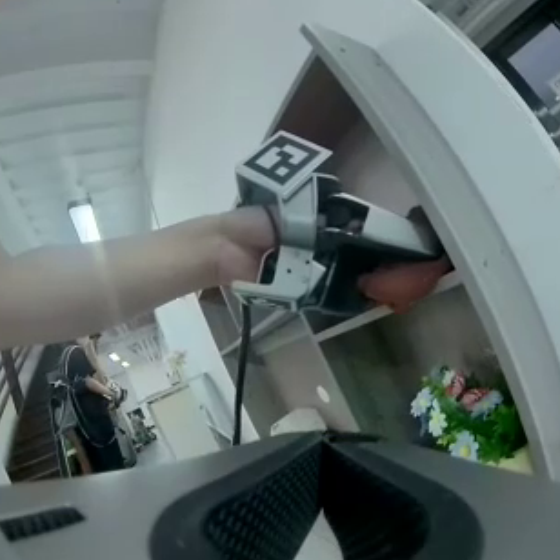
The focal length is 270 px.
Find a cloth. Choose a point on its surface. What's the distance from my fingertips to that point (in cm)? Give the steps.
Where the fingertips would meet: pixel (305, 424), depth ≈ 10.7 cm
Cloth: pixel (413, 280), depth ≈ 22.4 cm
Forward = object depth - fingertip depth = 22.4 - 10.7 = 11.7 cm
Right of the fingertips ≈ 8.4 cm
Down from the fingertips ≈ -6.5 cm
Straight-line distance = √(forward² + right² + down²) = √(11.7² + 8.4² + (-6.5)²) = 15.8 cm
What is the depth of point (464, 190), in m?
0.265
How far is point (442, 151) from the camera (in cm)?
27.5
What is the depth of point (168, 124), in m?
1.209
